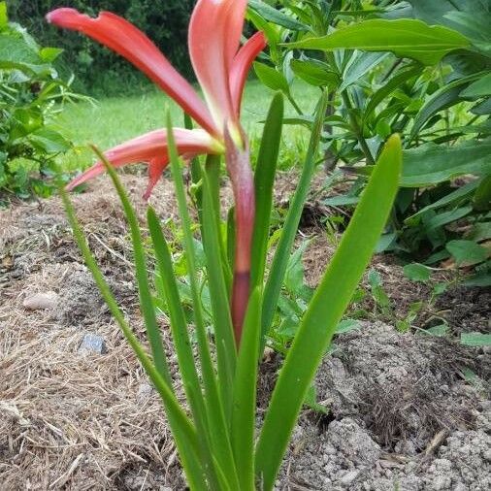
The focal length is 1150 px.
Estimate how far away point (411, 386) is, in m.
0.88
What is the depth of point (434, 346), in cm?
93.2
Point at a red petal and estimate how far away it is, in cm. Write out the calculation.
Pixel: (138, 56)
Edge pixels: (64, 8), (215, 126)
Size in the image = sqrt((215 - 64)^2 + (126 - 8)^2) = 192 px
True size ≈ 10.4 cm
Distance = focal length * true size / size in the image = 1150 * 10.4 / 192 = 62.3 cm
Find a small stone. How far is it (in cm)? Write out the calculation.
Pixel: (41, 301)
Edge pixels: (22, 304), (57, 299)
Size in the image = sqrt((57 - 22)^2 + (304 - 299)^2) = 35 px
True size ≈ 3.3 cm
Distance = focal length * true size / size in the image = 1150 * 3.3 / 35 = 108.4 cm
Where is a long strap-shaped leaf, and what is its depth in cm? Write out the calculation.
Pixel: (203, 344)
Edge pixels: (168, 114), (232, 487)
Size in the image = sqrt((232 - 168)^2 + (487 - 114)^2) = 378 px
True size ≈ 20.7 cm
Distance = focal length * true size / size in the image = 1150 * 20.7 / 378 = 63.0 cm
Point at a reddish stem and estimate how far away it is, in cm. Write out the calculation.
Pixel: (243, 230)
Edge pixels: (227, 131), (237, 348)
Size in the image = sqrt((237 - 227)^2 + (348 - 131)^2) = 217 px
True size ≈ 12.2 cm
Distance = focal length * true size / size in the image = 1150 * 12.2 / 217 = 64.7 cm
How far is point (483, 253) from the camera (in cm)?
100.0
